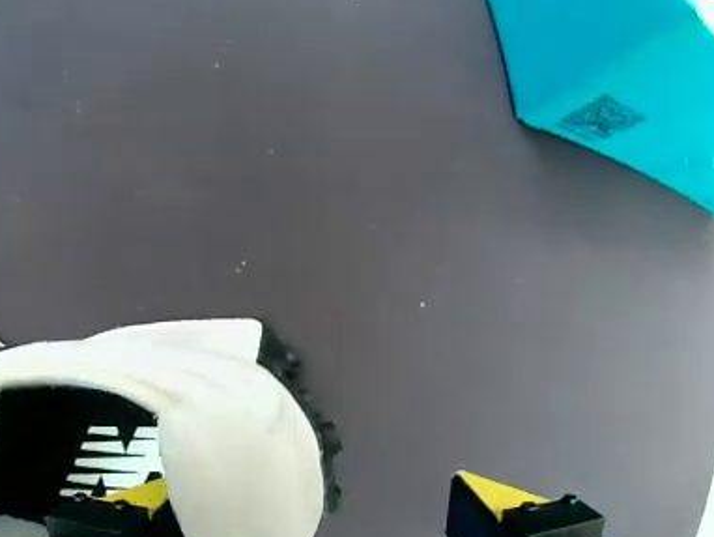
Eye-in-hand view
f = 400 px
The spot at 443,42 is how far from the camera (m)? 0.216m
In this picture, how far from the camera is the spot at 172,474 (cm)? 6.2cm
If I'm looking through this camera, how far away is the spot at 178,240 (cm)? 16.2cm
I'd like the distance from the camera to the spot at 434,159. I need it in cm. 20.0cm
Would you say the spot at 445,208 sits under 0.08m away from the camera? No
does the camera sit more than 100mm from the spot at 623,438 Yes
